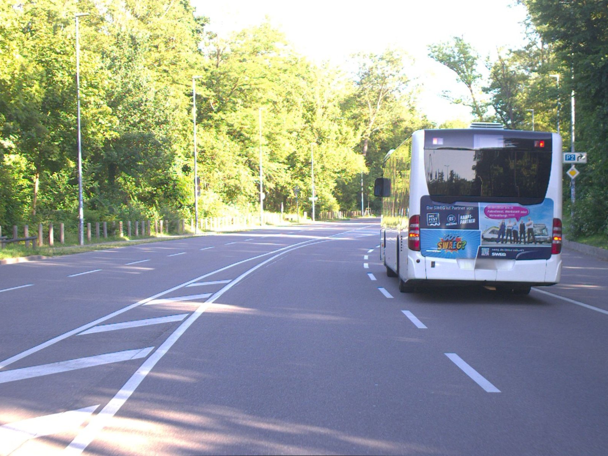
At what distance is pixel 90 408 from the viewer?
33.9ft

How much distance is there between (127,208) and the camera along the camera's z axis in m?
70.4

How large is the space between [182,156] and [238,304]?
5639 cm

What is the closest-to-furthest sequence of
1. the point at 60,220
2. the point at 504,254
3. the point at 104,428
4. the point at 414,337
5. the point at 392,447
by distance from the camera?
1. the point at 392,447
2. the point at 104,428
3. the point at 414,337
4. the point at 504,254
5. the point at 60,220

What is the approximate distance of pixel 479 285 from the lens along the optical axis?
2064 cm

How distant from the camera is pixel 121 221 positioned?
6526cm

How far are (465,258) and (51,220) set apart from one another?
1559 inches

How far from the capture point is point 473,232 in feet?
67.9

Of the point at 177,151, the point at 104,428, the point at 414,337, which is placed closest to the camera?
the point at 104,428

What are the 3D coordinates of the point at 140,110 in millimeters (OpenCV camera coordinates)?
(-8900, -6350, 70845)

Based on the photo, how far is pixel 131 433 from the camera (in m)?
9.14

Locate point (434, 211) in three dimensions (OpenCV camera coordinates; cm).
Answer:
(207, -26, 2065)

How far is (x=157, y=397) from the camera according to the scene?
11006 millimetres

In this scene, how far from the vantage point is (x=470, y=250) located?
20644 mm

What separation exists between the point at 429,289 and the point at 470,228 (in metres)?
1.45

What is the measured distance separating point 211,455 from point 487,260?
12.8 meters

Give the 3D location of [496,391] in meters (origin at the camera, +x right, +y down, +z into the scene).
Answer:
(1.70, 1.44, 11.53)

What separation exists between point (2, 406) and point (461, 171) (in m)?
11.6

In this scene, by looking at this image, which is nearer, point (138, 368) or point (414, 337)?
point (138, 368)

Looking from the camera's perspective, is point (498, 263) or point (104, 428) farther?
point (498, 263)

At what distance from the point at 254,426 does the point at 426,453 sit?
5.09ft

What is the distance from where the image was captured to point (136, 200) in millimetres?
71774

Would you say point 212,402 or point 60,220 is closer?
point 212,402
